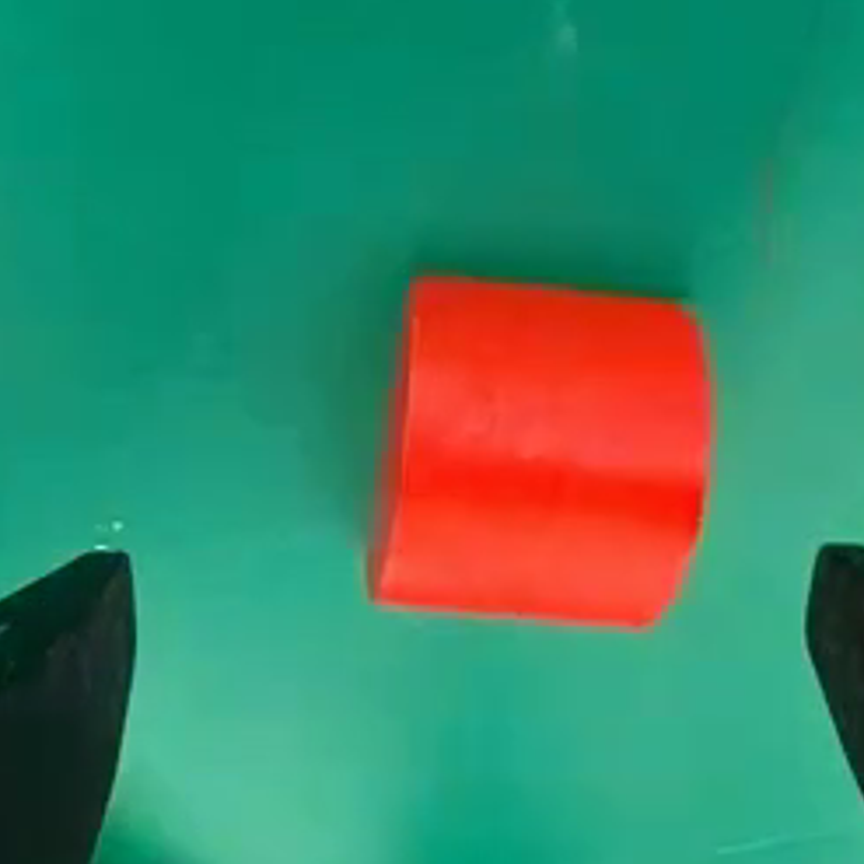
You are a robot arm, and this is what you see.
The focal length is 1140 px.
Does a 0.06 metres opening suffice to grasp the red block across its width? (Y/N)
=> Y
